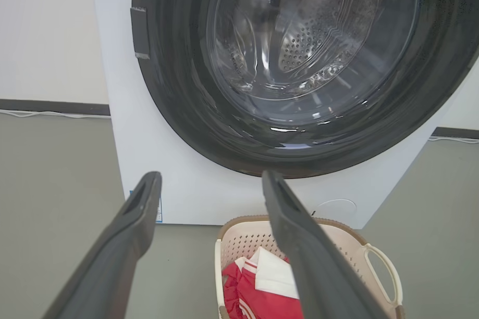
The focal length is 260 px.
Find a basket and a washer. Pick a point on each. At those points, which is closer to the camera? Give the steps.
Basket: pixel (245, 234), depth ≈ 51.1 cm
Washer: pixel (375, 35), depth ≈ 40.0 cm
Comparison: 40.0 < 51.1
Answer: washer
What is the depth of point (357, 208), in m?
0.620
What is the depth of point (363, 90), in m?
0.427
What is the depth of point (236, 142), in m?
0.445
